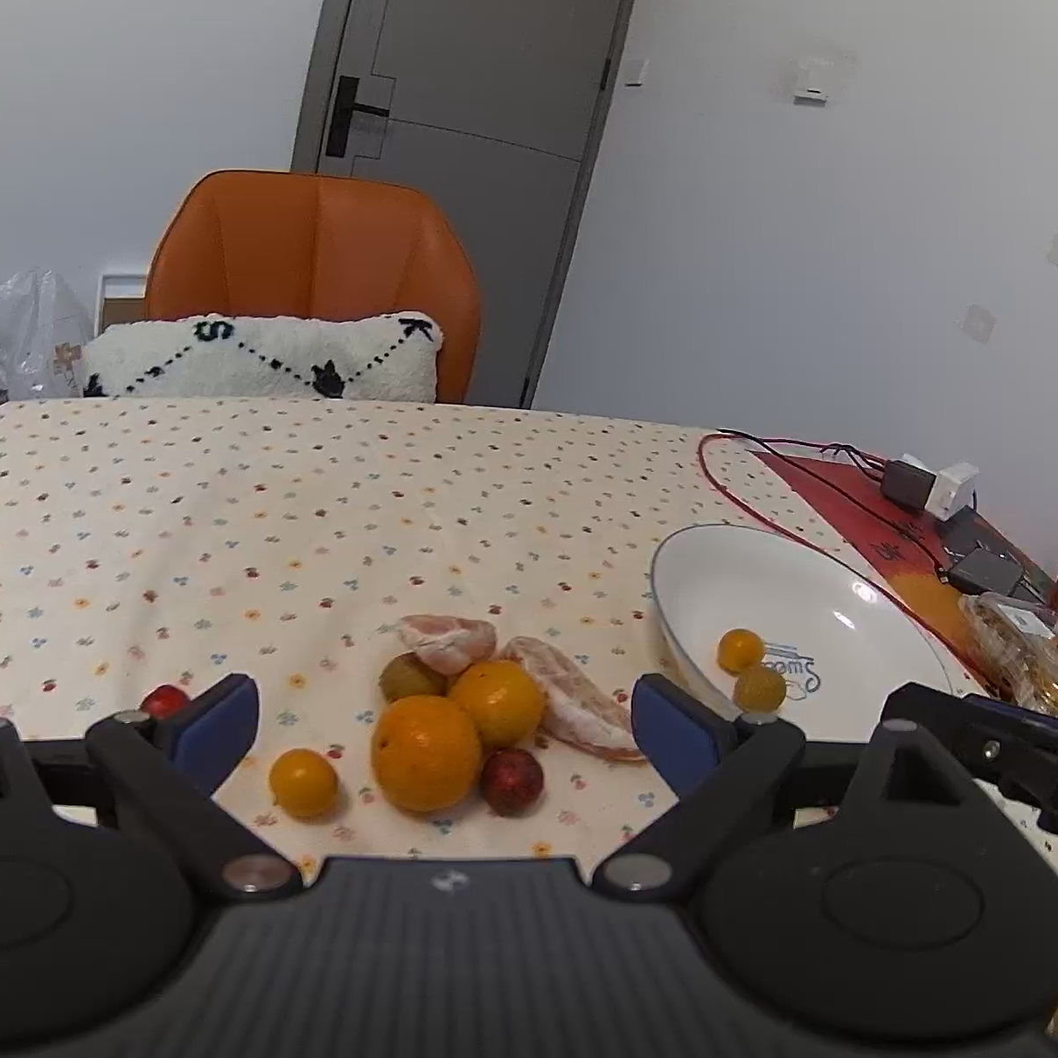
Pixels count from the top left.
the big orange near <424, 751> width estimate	0.039 metres
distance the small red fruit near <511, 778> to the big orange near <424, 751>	0.038 metres
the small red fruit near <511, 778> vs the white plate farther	The white plate
